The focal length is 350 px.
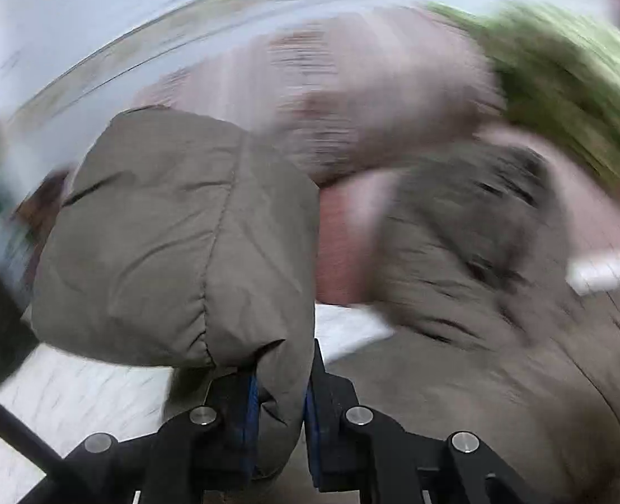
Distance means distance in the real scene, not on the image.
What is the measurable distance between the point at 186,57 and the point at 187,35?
2.18 inches

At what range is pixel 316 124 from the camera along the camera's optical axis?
0.448 metres

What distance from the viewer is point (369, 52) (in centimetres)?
43.7

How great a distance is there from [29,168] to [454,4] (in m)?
1.217

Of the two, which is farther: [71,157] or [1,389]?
[71,157]

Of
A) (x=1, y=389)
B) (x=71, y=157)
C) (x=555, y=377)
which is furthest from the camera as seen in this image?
(x=71, y=157)

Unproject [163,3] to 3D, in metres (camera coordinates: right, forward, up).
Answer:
(-0.323, 0.589, 0.581)

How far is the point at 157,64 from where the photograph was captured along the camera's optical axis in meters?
0.657

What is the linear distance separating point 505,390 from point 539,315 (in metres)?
0.115

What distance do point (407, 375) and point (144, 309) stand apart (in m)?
0.302

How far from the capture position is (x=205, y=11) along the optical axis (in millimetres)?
599

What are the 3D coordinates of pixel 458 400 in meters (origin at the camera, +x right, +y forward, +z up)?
(0.140, 0.277, -0.135)

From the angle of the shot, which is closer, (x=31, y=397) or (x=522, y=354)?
(x=522, y=354)

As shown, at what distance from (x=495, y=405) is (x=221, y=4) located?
835 millimetres

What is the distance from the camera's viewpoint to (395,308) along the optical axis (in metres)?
0.409

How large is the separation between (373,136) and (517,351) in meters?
0.326

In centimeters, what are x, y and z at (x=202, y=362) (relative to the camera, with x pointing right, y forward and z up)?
(-2.6, 7.8, -2.7)

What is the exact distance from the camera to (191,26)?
615 millimetres

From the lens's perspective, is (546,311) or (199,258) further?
(546,311)

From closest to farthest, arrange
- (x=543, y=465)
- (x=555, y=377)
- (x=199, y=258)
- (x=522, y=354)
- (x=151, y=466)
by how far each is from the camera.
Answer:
(x=151, y=466) → (x=199, y=258) → (x=543, y=465) → (x=555, y=377) → (x=522, y=354)

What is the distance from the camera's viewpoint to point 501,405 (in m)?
0.257

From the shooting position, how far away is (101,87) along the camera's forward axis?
0.685 meters

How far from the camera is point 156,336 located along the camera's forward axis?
0.074 metres
